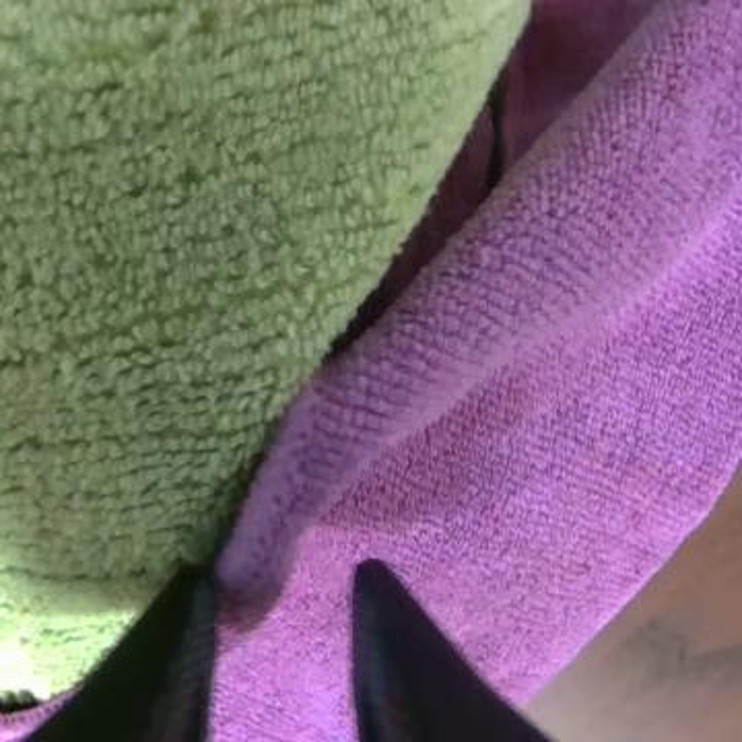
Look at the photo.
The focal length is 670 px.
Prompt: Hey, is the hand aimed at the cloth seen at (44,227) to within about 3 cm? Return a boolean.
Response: False

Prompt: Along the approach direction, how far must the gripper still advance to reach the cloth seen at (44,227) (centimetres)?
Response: 0.8 cm.

